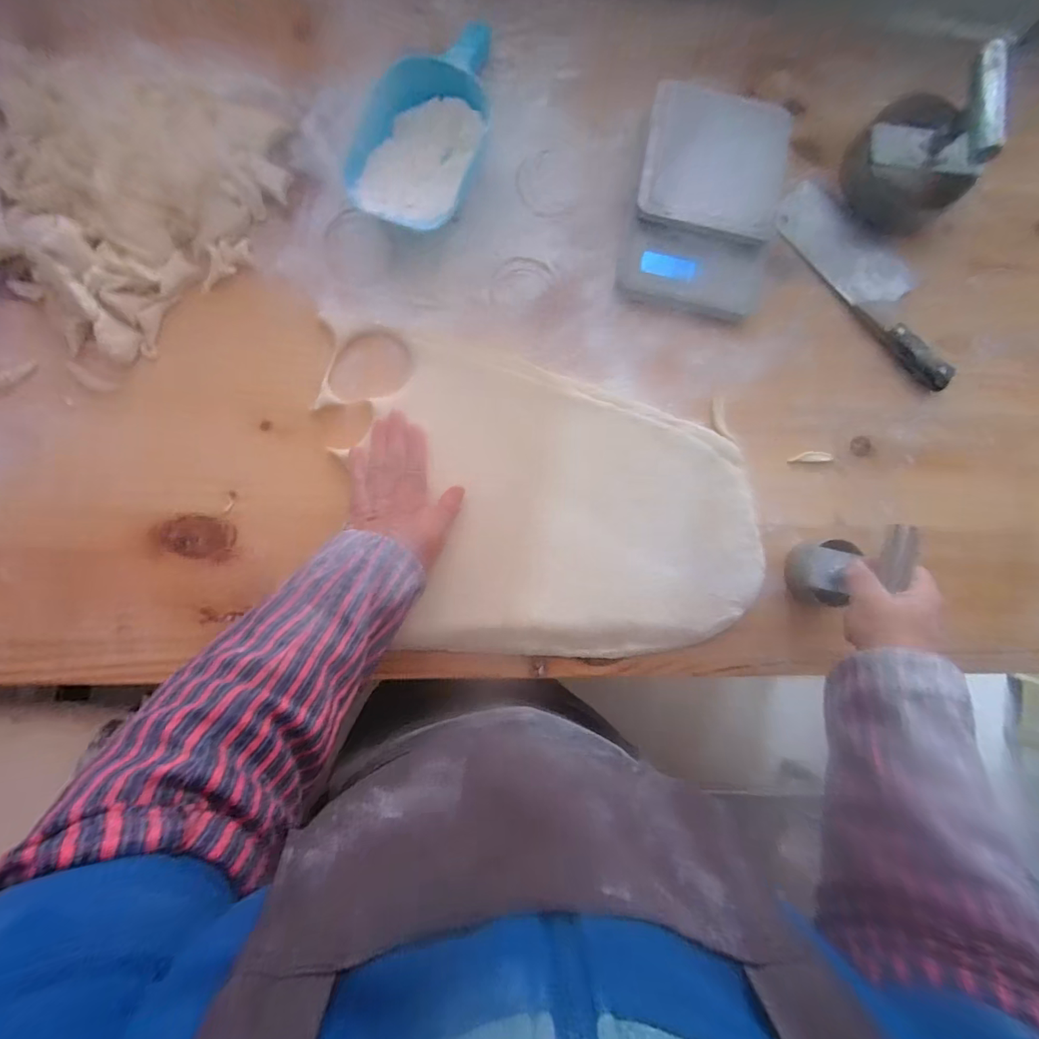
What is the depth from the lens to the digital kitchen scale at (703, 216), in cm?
50.8
